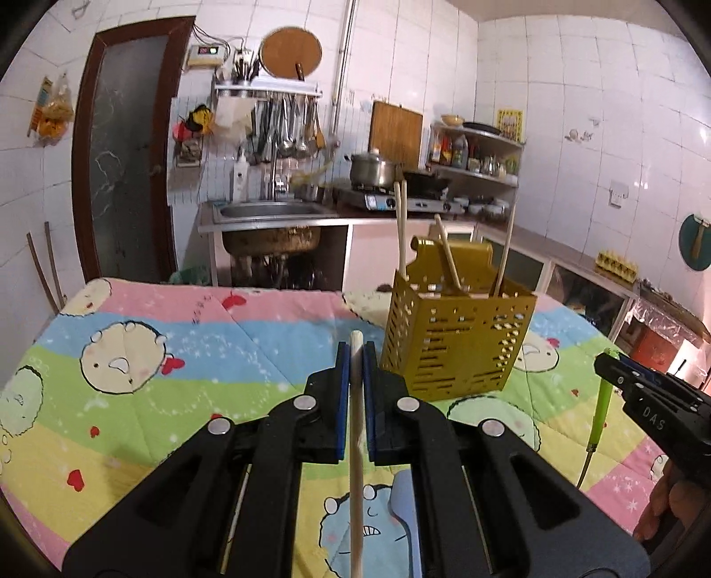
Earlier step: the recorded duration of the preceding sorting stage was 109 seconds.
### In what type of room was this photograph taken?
A kitchen

### please estimate depth for the wooden chopstick seen at <356, 467>
9.8 centimetres

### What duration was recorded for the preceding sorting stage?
109 seconds

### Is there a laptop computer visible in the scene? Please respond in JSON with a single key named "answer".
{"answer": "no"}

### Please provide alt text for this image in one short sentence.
A gripper holds a wooden stick above a colourful cartoon-patterned cloth, with a perforated utensil holder nearby.

